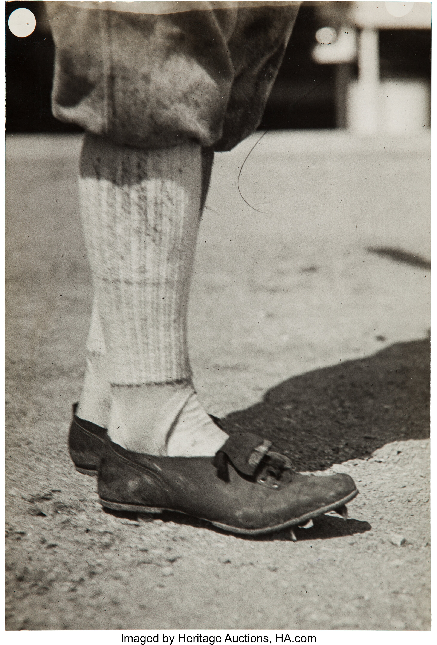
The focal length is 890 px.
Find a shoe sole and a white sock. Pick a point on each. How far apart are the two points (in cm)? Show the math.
Shoe sole: at (227, 527), depth ≈ 99.1 cm
White sock: at (146, 284), depth ≈ 97.8 cm
Offset across the image ≈ 28.4 cm
Depth offset = 99.1 - 97.8 = 1.3 cm
Total distance = √(offset across the image² + depth offset²) = √(28.4² + 1.3²) = 28.4 cm
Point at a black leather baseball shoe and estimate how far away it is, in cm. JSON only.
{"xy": [221, 487], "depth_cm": 98.8}
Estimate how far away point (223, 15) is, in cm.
94.4
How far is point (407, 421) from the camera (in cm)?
129.6
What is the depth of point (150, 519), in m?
1.028
